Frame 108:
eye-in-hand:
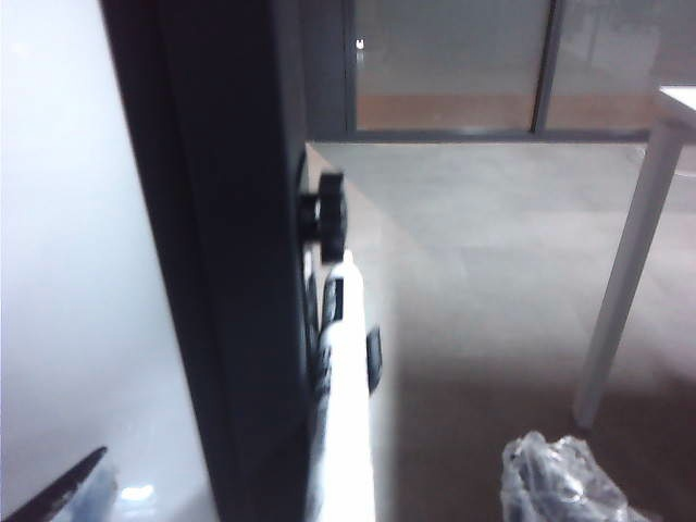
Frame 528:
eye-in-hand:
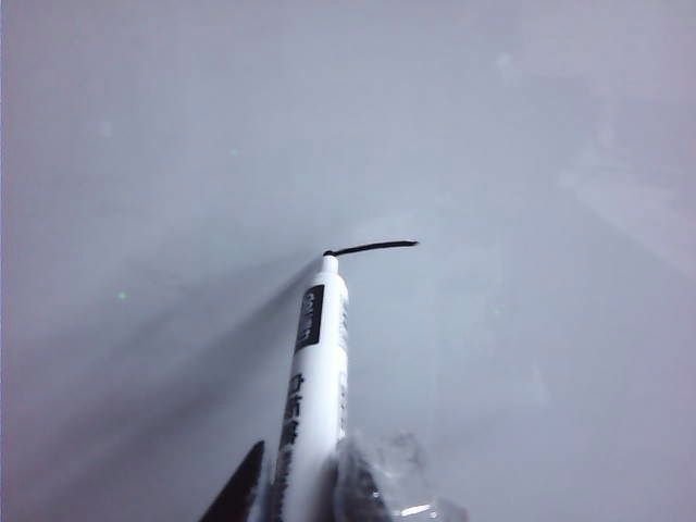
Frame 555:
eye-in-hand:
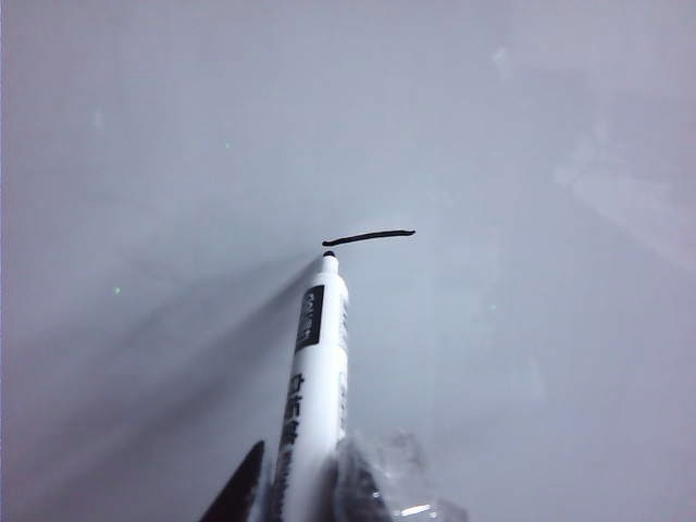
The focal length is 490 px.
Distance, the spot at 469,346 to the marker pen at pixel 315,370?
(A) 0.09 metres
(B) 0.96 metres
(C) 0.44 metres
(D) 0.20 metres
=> A
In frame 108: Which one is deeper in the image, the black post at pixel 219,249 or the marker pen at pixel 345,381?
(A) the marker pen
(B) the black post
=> A
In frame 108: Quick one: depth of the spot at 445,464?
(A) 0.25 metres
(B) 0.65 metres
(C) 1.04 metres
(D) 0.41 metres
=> C
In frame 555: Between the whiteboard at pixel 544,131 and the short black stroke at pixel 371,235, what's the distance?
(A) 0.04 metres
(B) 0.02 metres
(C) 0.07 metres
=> C
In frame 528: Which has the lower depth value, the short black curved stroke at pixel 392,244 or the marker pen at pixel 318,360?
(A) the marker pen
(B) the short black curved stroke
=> A
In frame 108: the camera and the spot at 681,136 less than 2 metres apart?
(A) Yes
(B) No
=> A
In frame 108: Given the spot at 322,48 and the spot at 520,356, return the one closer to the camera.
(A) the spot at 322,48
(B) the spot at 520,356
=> B
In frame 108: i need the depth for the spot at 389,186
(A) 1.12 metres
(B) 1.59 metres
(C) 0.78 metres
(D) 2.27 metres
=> D
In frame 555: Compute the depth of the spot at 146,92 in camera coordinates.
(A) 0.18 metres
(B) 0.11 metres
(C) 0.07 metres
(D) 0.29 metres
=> A
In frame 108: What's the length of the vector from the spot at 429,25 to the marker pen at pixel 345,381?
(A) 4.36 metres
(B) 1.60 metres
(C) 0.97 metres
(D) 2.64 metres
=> D
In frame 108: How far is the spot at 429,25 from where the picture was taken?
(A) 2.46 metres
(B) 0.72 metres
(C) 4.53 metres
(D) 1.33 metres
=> A
